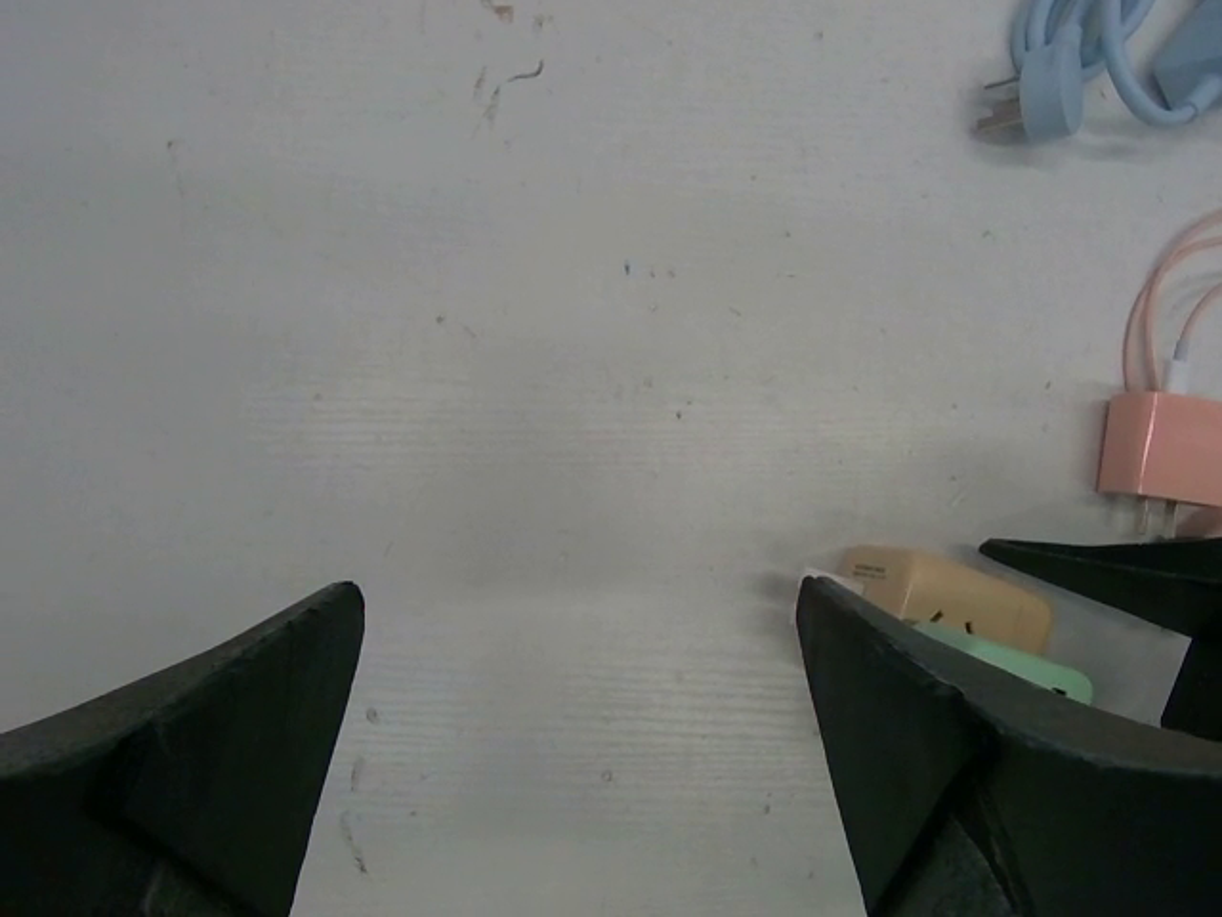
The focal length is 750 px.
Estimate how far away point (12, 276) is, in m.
0.277
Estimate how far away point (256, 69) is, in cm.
29.2
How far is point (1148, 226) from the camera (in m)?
0.329
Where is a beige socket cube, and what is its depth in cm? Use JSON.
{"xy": [909, 583], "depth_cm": 24.9}
